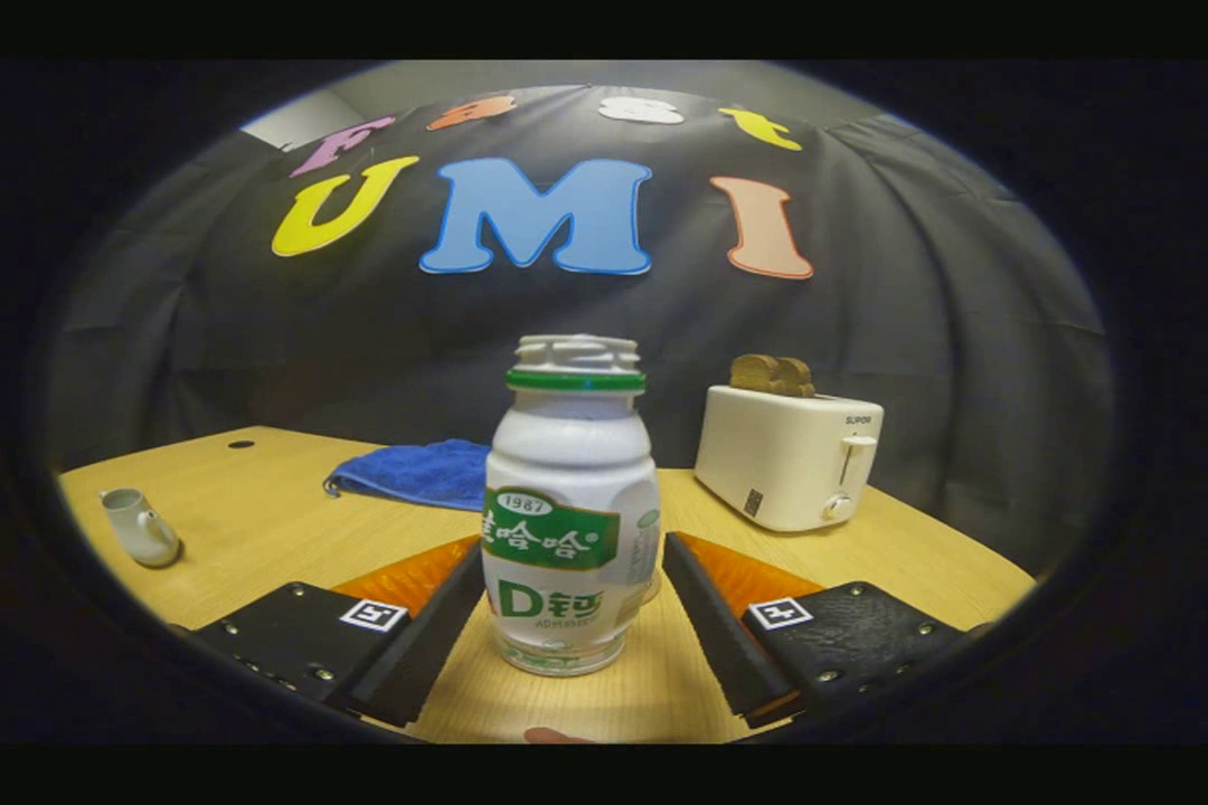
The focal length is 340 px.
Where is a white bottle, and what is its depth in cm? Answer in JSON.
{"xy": [572, 540], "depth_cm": 9.0}
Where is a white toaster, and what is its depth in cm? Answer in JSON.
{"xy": [785, 445], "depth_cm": 27.0}
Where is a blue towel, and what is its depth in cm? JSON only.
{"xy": [433, 473], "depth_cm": 35.1}
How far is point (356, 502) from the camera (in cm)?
30.5
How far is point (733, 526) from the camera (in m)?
0.308
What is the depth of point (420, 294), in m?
0.450
